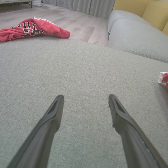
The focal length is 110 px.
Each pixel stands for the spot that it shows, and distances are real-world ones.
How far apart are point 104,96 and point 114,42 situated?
0.762m

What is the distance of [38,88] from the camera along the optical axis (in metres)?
0.212

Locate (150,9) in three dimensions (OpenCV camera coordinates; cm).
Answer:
(118.8, -134.1, 201.9)

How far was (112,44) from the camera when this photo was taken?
91.8 centimetres

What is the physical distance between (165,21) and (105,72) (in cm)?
167.0

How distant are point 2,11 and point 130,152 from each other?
2618 mm

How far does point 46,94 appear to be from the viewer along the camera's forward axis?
0.205 meters

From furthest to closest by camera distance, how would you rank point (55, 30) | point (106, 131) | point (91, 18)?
point (91, 18) → point (55, 30) → point (106, 131)

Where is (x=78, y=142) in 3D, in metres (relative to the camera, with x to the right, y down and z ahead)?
(-0.008, 0.084, 0.159)

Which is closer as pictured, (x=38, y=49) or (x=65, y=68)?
(x=65, y=68)

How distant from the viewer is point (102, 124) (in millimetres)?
181

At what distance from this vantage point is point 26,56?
0.290 meters

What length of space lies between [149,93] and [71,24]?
213.7cm

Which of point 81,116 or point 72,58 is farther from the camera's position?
point 72,58

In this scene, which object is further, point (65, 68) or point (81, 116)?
point (65, 68)

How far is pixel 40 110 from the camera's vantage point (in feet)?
0.599

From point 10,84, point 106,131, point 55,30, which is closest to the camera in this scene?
point 106,131

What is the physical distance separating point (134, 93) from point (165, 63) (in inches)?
11.55

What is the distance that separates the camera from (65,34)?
442mm

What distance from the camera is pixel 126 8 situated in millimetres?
2389

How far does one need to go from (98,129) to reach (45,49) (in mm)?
266

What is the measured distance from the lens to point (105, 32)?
212.5 cm

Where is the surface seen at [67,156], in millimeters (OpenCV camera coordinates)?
(-22, 97, 146)
